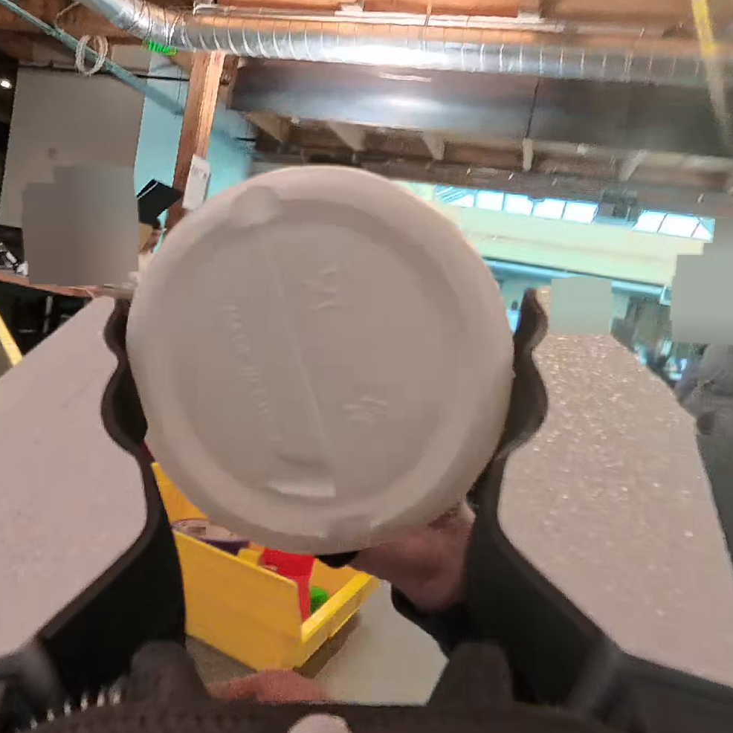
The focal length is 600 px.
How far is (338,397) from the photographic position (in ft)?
0.362

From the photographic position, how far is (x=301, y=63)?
187.83 inches

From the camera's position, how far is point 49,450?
8.1cm

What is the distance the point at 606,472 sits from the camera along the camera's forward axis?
0.273ft

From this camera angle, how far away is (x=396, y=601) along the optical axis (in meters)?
0.403

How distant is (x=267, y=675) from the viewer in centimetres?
23.1

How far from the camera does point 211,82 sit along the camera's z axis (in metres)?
4.674

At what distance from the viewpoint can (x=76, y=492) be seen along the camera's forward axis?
7.5cm

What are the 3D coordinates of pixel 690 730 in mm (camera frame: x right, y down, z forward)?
(29, 33, 58)

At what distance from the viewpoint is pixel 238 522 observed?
11.3cm
